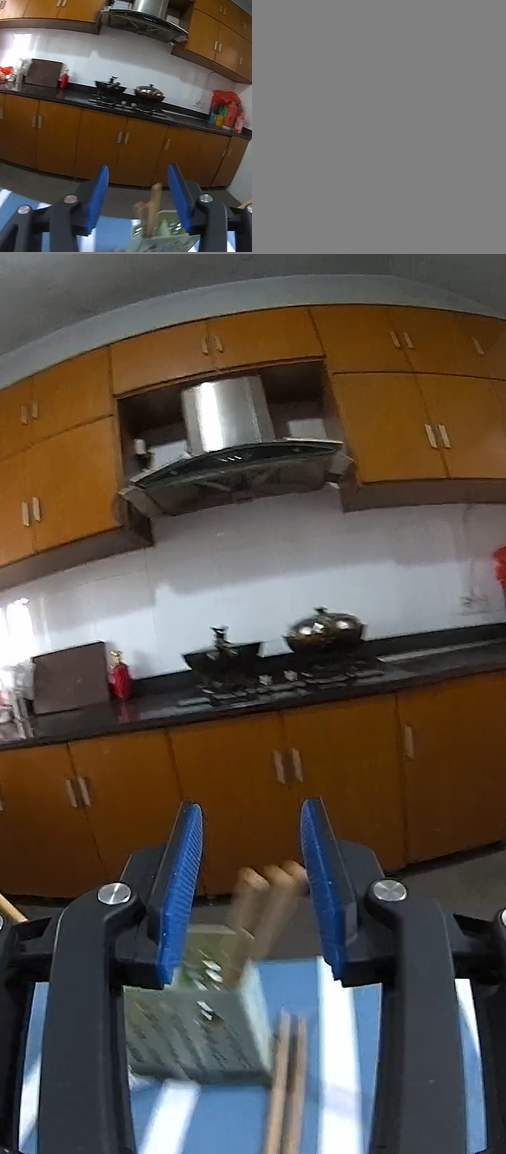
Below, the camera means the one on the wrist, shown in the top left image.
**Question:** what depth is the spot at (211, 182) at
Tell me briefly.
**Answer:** Measured from the camera, the spot at (211, 182) is 171.7 centimeters away.

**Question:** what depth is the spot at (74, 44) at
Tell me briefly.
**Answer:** Measured from the camera, the spot at (74, 44) is 166.3 centimeters away.

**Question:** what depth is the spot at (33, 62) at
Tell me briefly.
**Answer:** Measured from the camera, the spot at (33, 62) is 159.1 centimeters away.

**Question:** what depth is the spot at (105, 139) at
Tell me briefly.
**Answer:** Measured from the camera, the spot at (105, 139) is 140.3 centimeters away.

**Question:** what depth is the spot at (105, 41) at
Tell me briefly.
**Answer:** Measured from the camera, the spot at (105, 41) is 170.1 centimeters away.

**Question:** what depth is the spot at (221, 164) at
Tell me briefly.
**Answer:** Measured from the camera, the spot at (221, 164) is 166.0 centimeters away.

